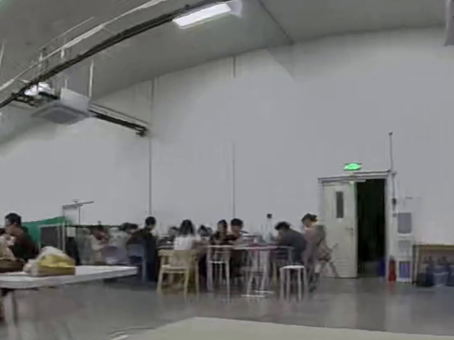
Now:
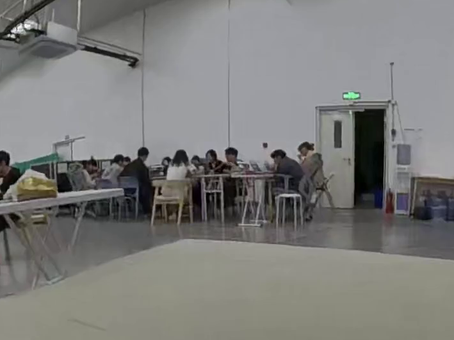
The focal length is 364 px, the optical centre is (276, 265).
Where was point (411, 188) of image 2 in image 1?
[413, 256]
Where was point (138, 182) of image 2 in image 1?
[145, 250]
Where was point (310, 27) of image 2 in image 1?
[311, 99]
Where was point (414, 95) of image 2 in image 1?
[413, 162]
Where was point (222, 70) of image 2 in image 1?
[227, 142]
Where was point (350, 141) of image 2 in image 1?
[352, 211]
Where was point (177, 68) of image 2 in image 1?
[184, 138]
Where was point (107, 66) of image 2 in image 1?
[117, 133]
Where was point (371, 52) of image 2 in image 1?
[371, 123]
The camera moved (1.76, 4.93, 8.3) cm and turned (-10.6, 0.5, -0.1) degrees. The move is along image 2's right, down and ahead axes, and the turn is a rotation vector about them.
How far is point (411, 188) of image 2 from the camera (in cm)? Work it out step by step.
Same point in image 1: (413, 256)
Lens distortion: too large to triangulate
Estimated depth ≈ 677.1 cm
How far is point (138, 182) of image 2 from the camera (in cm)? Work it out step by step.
Same point in image 1: (145, 250)
Lens distortion: too large to triangulate
Estimated depth ≈ 627.3 cm
